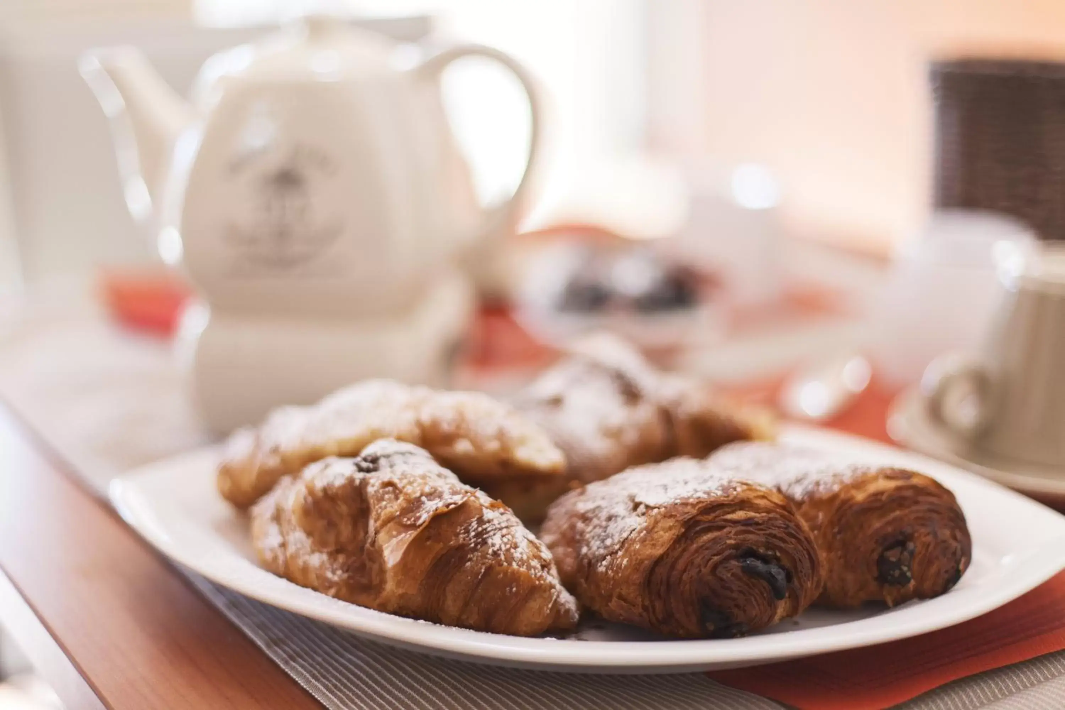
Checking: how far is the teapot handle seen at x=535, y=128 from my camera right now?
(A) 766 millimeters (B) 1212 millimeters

A

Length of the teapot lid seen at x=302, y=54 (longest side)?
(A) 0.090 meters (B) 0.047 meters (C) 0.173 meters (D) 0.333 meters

A

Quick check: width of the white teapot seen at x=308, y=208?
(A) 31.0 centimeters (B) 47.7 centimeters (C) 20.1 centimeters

C

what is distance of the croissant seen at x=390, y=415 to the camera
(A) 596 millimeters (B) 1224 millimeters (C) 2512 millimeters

A

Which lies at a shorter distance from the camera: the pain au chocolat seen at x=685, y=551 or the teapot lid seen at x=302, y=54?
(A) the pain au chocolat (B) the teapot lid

A

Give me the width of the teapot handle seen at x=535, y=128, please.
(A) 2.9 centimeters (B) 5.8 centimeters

B

